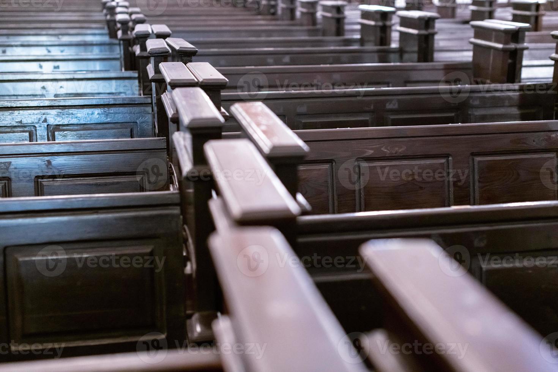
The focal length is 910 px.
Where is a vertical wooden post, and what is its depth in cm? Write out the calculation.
Position in the image: (196, 199)
Edges: (192, 87), (203, 339)
Apparent size = √((203 − 192)² + (339 − 87)²) = 252 px
Actual size ≈ 83.8 cm
Depth = focal length × actual size ÷ apparent size = 910 × 83.8 ÷ 252 = 302.6 cm
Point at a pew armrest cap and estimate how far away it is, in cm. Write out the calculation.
Position in the image: (268, 131)
Edges: (234, 104), (303, 157)
Apparent size = √((303 − 234)² + (157 − 104)²) = 87 px
Actual size ≈ 26.7 cm
Depth = focal length × actual size ÷ apparent size = 910 × 26.7 ÷ 87 = 279.3 cm
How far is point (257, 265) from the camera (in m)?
2.014
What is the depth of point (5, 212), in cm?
319.6
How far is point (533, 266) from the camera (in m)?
3.047
